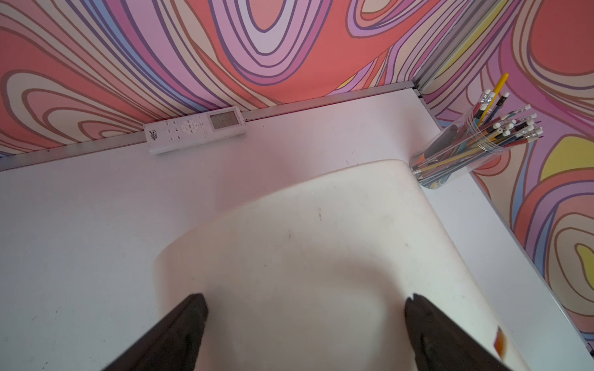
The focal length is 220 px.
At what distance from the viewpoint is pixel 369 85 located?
54.9 cm

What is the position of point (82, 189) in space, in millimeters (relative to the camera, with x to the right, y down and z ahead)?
(-301, 5, 318)

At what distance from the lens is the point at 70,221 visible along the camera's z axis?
30.1cm

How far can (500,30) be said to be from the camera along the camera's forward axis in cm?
43.2

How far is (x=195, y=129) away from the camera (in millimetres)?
368

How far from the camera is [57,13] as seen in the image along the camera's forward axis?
232 millimetres

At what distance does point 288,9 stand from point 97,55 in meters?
0.25

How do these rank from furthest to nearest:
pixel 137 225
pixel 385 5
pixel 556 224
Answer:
1. pixel 556 224
2. pixel 385 5
3. pixel 137 225

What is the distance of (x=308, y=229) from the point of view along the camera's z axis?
10.6 cm

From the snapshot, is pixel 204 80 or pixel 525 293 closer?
pixel 204 80

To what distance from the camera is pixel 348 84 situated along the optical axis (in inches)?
20.10

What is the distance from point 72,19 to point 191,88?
13.8cm

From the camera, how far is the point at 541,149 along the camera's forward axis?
42.2cm

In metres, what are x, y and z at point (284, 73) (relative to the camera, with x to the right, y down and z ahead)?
(-0.022, -0.197, 0.411)

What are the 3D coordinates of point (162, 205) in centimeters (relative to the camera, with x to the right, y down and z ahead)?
(-19.8, 2.8, 33.0)

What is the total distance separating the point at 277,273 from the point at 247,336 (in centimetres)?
2.5

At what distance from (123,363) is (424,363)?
0.10 meters

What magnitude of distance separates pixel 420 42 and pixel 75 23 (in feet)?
1.98

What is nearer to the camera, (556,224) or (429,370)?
(429,370)

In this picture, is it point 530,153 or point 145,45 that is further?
point 530,153

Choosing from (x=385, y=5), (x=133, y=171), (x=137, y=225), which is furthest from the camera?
(x=385, y=5)

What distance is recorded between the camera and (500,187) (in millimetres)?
505

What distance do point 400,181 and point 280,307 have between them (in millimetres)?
90
